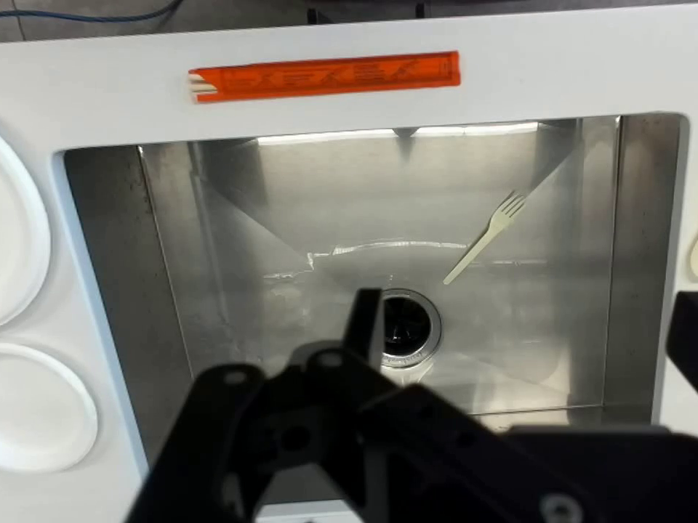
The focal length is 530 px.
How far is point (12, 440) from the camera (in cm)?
56.1
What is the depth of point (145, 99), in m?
0.45
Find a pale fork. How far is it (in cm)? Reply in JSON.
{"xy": [487, 236], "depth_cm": 66.8}
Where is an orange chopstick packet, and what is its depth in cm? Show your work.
Location: (327, 75)
Edges: (190, 86), (459, 68)
Size in pixels = √((459 - 190)² + (86 - 68)²) = 270 px
True size ≈ 22.3 cm
Distance from the camera = focal length · true size / size in pixels = 530 · 22.3 / 270 = 43.8 cm
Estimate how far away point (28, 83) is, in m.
0.44
